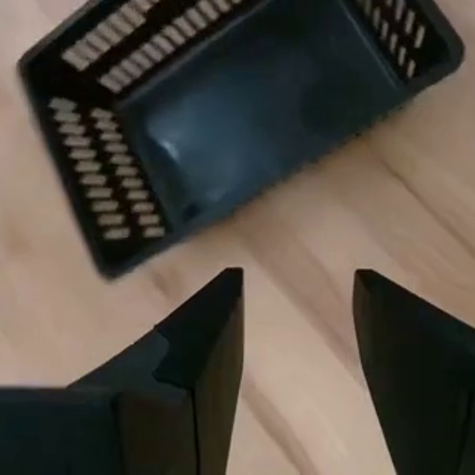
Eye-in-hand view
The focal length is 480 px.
Query: Give me the side offset to the basket at pixel (239, 82), measured from the fingertips.
Result: 0.8 inches to the left
Query: Tell me how far into the scene the basket at pixel (239, 82) sits, measured from the camera.
Result: 9.5 inches
Query: Up or down relative to the camera picture to get the arm pointing at the basket at pixel (239, 82)?
Result: Up
